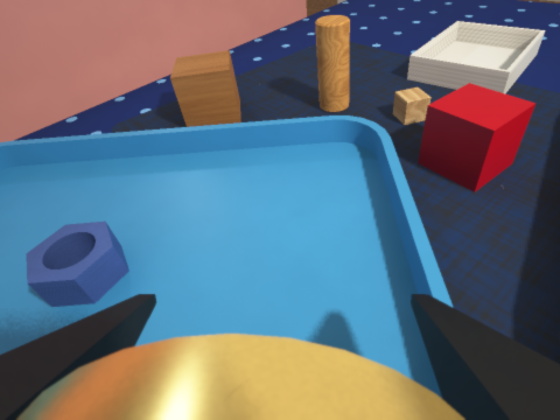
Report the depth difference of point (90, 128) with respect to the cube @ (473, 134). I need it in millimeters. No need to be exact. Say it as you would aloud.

One hundred forty-three millimetres

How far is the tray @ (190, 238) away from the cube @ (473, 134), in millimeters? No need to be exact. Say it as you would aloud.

One hundred seventy-three millimetres

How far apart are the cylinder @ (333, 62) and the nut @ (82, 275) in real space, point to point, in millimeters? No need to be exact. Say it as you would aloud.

Two hundred twenty-five millimetres

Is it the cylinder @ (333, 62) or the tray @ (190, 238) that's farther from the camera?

The cylinder

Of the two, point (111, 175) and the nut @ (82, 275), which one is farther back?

Point (111, 175)

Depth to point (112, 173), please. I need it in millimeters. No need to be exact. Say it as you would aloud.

Two hundred seventy millimetres

